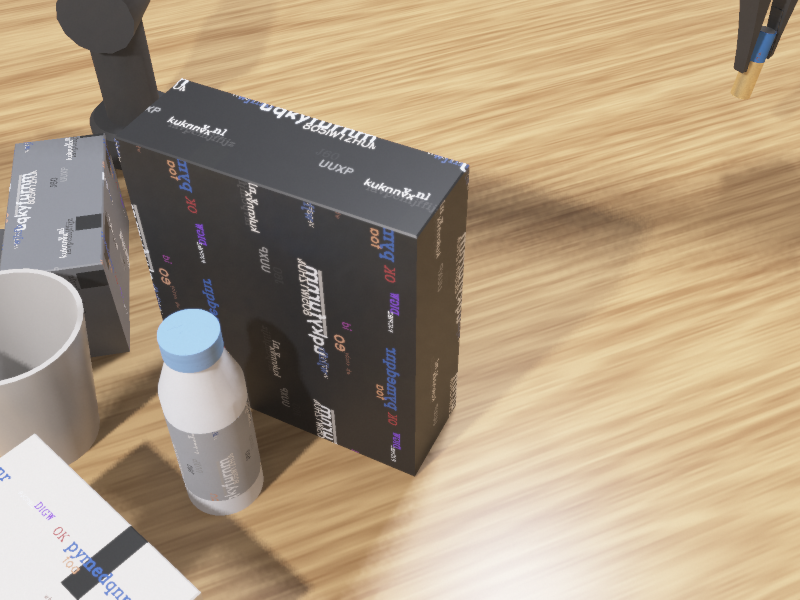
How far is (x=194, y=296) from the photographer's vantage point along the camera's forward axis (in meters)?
0.538

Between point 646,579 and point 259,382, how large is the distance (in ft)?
0.792

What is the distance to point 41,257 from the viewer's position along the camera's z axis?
0.571 metres

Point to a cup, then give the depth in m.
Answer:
(58, 382), 0.510 m

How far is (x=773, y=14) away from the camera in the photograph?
2.187 ft

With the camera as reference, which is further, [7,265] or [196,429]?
[7,265]

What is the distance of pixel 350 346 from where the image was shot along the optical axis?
501 millimetres

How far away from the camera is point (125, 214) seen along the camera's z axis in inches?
27.55

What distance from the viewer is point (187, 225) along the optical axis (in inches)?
19.53

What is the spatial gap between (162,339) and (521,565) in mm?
225

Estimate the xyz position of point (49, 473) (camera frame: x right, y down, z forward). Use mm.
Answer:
(-169, 84, 468)

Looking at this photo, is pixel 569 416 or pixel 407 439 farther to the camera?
pixel 569 416

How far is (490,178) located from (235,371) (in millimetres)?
328

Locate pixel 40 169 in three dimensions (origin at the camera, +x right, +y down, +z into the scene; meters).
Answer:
(-0.233, -0.085, 0.629)

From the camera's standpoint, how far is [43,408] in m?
0.515

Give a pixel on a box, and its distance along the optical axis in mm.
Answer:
(73, 229), 588 mm

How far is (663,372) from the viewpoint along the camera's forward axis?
2.006 ft

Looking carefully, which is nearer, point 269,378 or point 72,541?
point 72,541

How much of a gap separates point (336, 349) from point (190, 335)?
0.082 meters
